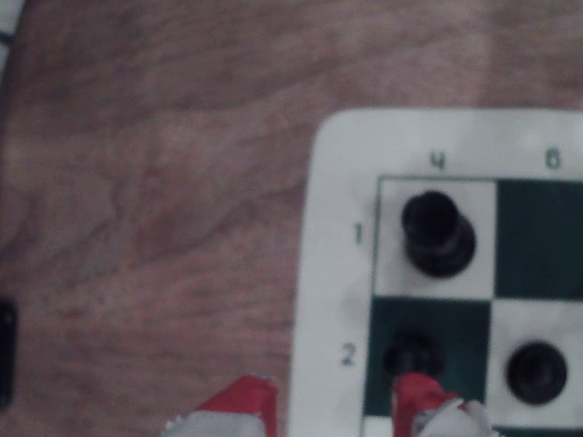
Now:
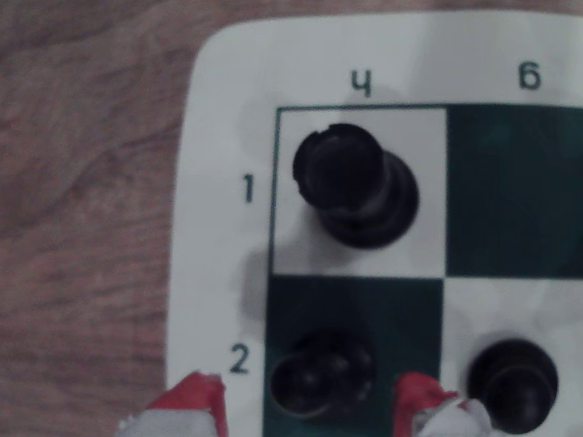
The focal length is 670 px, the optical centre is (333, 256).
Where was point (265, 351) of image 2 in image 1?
[368, 349]
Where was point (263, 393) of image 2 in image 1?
[365, 379]
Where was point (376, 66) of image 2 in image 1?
[448, 149]
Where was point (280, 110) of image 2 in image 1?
[380, 178]
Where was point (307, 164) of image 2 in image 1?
[411, 217]
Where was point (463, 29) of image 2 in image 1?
[509, 125]
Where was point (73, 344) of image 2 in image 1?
[216, 343]
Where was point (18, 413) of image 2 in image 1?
[160, 397]
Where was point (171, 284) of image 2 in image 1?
[298, 300]
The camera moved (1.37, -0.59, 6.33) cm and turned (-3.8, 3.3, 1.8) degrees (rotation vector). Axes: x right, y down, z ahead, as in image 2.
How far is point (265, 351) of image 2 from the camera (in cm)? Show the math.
Same point in image 1: (368, 349)
Lens distortion: small
With the camera's turn undone = (368, 349) rotated by (3.8, -3.3, -1.8) degrees = (331, 303)
Disparity in x = 331 - 265 = 66 px
Pixels from centre = 331 - 333 = -2 px
Depth = (focal length · move right - pixels from centre · move ahead) / disparity = (670 · 1.37 - (-2) · 6.33) / 66 = (917.9 - (-12.66)) / 66 = 930.56 / 66 = 14.1 cm
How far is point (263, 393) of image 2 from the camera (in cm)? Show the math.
Same point in image 1: (365, 379)
Lens distortion: small
With the camera's turn undone = (365, 379) rotated by (3.8, -3.3, -1.8) degrees = (329, 333)
Disparity in x = 329 - 263 = 66 px
Pixels from centre = 329 - 333 = -4 px
Depth = (focal length · move right - pixels from centre · move ahead) / disparity = (670 · 1.37 - (-4) · 6.33) / 66 = (917.9 - (-25.32)) / 66 = 943.22 / 66 = 14.3 cm
